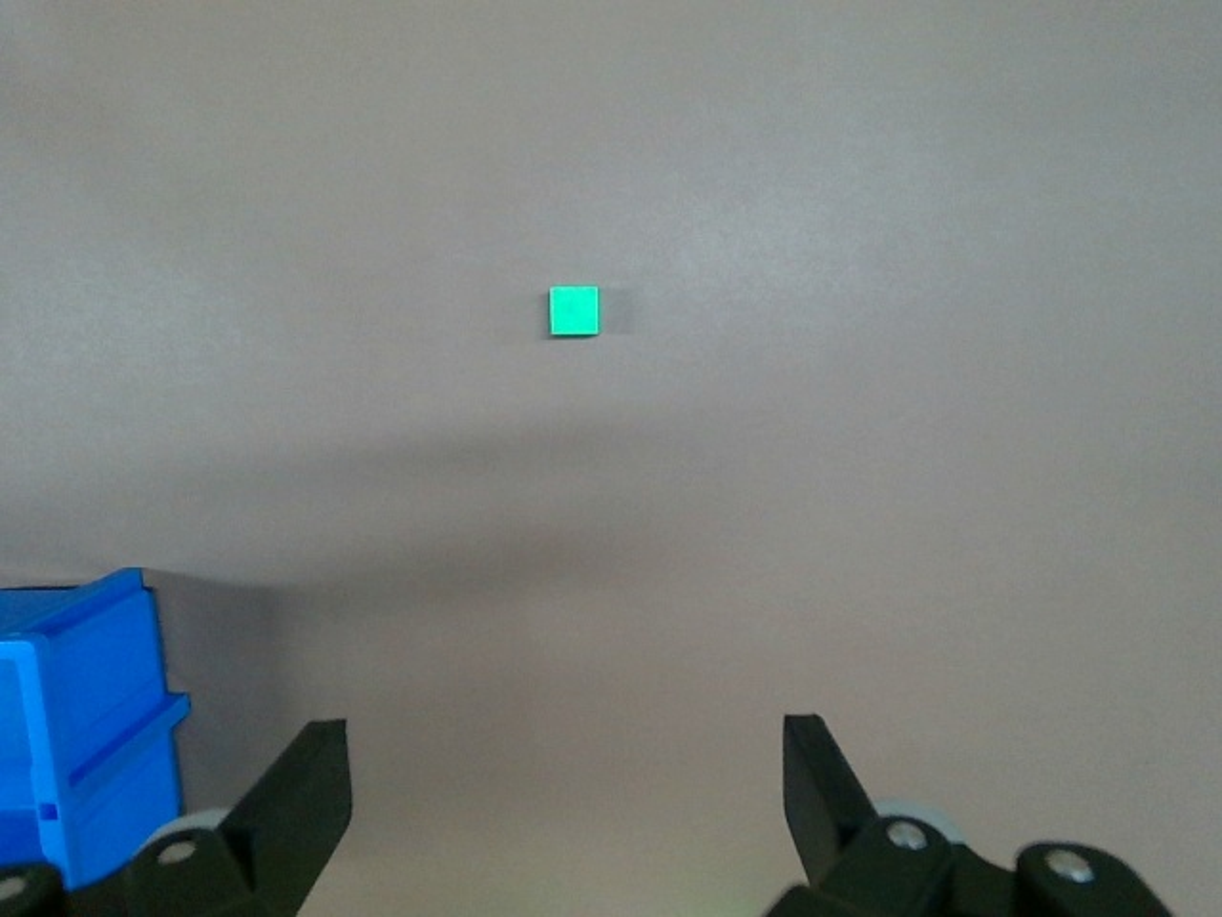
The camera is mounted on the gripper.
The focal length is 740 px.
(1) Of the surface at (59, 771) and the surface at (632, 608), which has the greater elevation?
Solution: The surface at (59, 771).
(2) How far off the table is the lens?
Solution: 58.8 centimetres.
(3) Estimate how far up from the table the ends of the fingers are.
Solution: 43.9 centimetres.
